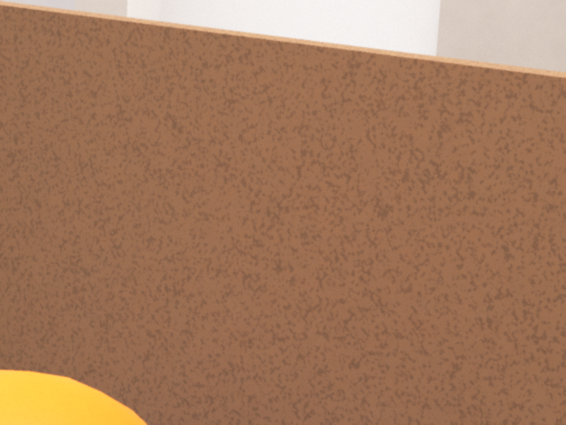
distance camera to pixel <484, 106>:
0.282 metres
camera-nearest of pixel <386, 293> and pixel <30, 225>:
pixel <386, 293>
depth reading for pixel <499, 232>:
0.282 metres
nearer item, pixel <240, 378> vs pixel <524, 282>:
pixel <524, 282>
